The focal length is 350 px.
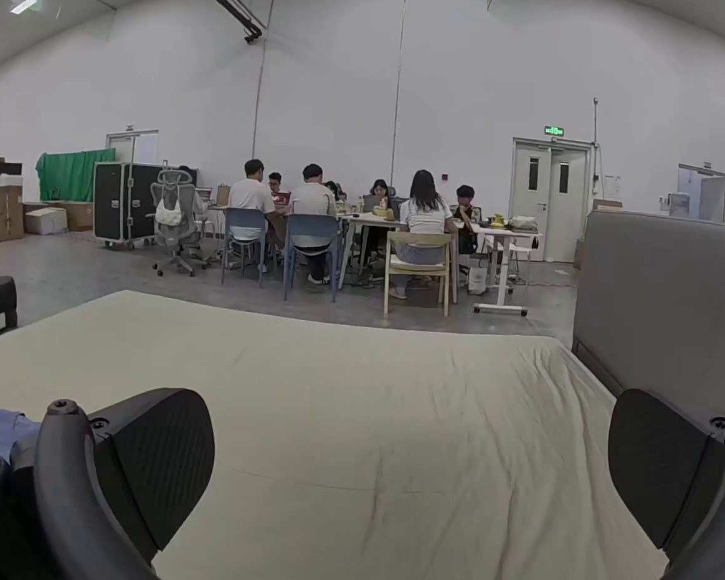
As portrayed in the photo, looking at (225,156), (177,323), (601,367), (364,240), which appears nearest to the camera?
(601,367)

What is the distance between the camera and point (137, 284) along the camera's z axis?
3.373 m

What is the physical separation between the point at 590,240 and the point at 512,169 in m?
5.301

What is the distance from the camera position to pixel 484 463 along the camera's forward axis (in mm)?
654

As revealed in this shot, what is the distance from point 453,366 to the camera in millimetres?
1091

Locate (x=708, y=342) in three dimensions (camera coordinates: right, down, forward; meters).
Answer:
(0.673, 0.145, 0.476)

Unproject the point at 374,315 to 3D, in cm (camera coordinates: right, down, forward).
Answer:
(10.3, 22.4, 310.3)

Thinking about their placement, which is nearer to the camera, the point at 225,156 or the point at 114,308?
the point at 114,308

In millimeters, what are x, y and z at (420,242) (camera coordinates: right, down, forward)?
(479, -391, 2912)

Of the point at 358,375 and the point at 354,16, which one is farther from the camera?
the point at 354,16

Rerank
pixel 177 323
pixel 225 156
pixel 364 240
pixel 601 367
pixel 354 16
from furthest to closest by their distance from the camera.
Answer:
pixel 225 156 > pixel 354 16 > pixel 364 240 > pixel 177 323 > pixel 601 367

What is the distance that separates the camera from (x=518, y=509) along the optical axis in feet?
1.711

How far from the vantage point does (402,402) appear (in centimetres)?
89.7

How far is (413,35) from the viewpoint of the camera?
516.3 centimetres

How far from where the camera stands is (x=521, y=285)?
14.477ft

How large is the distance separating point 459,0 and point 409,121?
262.4 cm

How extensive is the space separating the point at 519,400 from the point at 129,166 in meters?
5.766

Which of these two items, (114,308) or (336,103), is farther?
(336,103)

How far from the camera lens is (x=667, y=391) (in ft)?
1.965

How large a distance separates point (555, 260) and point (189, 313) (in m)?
6.390

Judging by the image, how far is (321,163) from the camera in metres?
6.063

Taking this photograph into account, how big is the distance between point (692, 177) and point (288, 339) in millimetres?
8317

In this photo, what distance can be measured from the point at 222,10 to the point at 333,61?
2.981 metres
